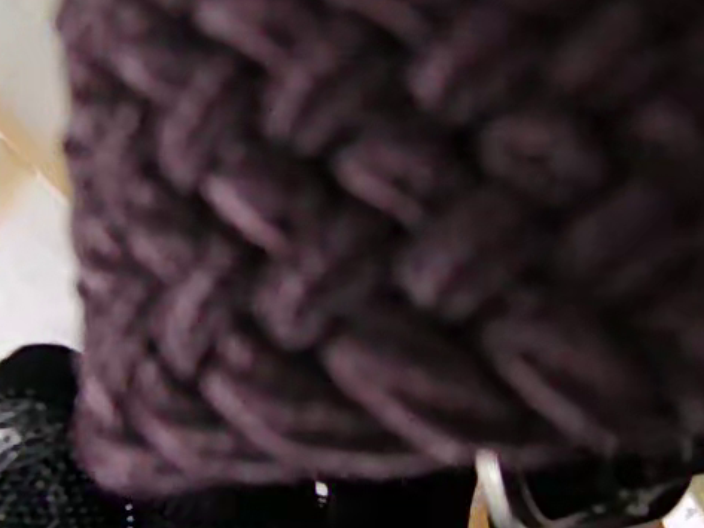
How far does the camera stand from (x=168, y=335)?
0.216 ft

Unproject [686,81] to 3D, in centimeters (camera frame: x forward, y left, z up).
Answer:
(6.1, -2.4, 1.3)

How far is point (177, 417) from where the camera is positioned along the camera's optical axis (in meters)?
0.064

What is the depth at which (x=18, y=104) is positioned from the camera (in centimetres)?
41.1

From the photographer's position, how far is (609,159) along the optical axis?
0.198ft

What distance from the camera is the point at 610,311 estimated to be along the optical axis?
0.060 meters

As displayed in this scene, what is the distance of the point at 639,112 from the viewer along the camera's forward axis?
0.061 metres

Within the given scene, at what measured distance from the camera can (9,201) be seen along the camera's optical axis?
1.379ft

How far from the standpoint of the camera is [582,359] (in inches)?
2.36

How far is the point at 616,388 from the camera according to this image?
60 mm
